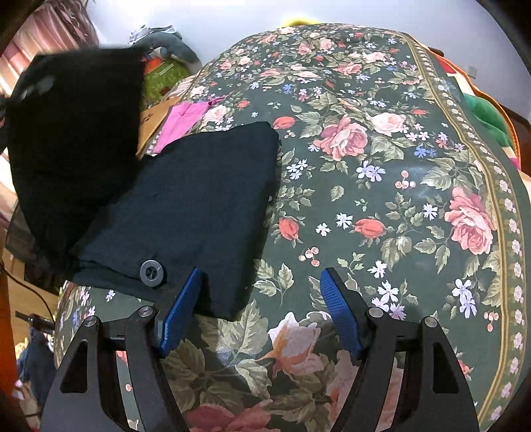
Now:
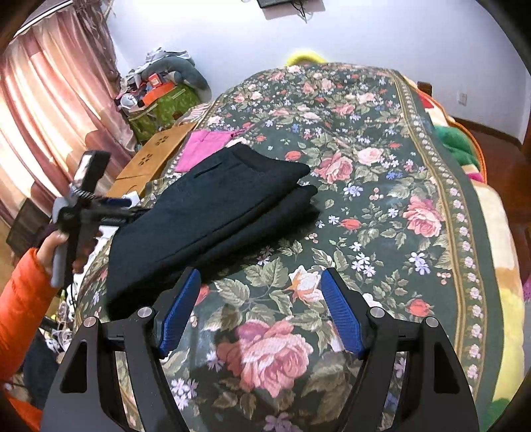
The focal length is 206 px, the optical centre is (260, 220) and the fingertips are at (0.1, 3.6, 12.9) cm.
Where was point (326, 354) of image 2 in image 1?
out of view
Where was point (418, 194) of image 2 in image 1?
[463, 185]
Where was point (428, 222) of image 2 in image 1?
[477, 230]
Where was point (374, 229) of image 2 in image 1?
[404, 237]
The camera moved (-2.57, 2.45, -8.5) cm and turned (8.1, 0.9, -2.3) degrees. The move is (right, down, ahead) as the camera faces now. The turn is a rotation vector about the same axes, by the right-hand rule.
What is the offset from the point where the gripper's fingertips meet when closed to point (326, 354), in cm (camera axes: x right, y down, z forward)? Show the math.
Match in image 1: out of view, so can't triangulate
Depth by eye ~ 11.5 cm
Right of the camera ~ 4.6 cm
Down from the camera ~ 9.3 cm
From the fingertips = (right, down, depth) - fingertips = (4.6, 9.3, 11.5) - (0.1, 3.6, 12.9) = (4.5, 5.7, -1.4) cm
Would the fingertips close on that exact spot? no
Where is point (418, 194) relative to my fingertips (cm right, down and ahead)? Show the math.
Match in image 1: (463, 185)
Lens distortion: too large to triangulate
Depth by eye ~ 19.6 cm
Right of the camera ~ 19.6 cm
Down from the camera ~ -3.2 cm
From the fingertips = (right, down, depth) - fingertips = (19.6, -3.2, 19.6) - (0.1, 3.6, 12.9) = (19.5, -6.8, 6.7) cm
Would the fingertips close on that exact spot? no
